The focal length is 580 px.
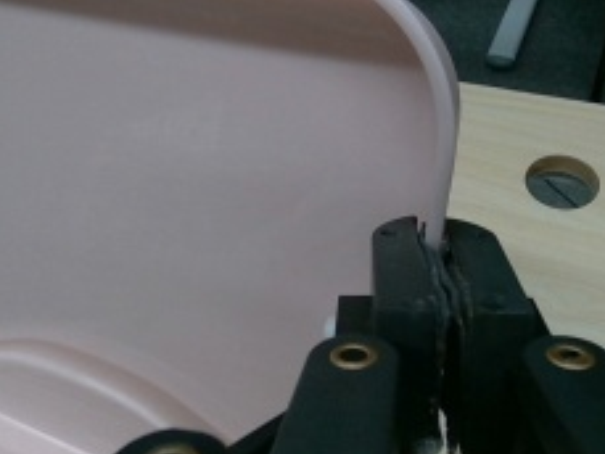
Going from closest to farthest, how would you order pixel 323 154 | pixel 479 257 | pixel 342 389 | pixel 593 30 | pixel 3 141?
1. pixel 342 389
2. pixel 479 257
3. pixel 323 154
4. pixel 3 141
5. pixel 593 30

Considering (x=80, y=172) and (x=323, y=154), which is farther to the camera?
(x=80, y=172)

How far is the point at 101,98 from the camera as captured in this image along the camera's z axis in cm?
17.5

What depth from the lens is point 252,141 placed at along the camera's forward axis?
0.495 ft

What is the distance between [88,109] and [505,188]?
285 millimetres

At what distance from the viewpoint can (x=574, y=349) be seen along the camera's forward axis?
0.068 m

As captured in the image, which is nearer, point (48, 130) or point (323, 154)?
point (323, 154)

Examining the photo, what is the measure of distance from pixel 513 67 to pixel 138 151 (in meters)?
1.385

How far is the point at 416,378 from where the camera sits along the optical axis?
0.078 meters

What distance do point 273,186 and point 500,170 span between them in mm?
282

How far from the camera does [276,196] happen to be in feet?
0.504

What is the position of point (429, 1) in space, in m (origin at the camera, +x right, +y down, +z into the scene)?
(0.363, -0.645, 1.604)

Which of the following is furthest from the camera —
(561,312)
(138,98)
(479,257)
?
(561,312)

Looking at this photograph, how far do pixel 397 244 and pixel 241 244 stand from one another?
0.079 m

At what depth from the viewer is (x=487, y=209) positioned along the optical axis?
0.372 meters

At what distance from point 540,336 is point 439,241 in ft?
0.108

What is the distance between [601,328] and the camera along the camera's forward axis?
1.009ft

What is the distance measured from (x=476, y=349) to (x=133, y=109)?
130 mm

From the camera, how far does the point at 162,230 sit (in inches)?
7.03

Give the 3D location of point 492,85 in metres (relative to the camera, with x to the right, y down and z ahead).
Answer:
(0.464, -0.345, 1.351)

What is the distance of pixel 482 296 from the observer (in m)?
0.077

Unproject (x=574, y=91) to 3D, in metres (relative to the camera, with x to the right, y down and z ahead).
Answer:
(0.646, -0.324, 1.290)

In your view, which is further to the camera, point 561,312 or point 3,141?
point 561,312
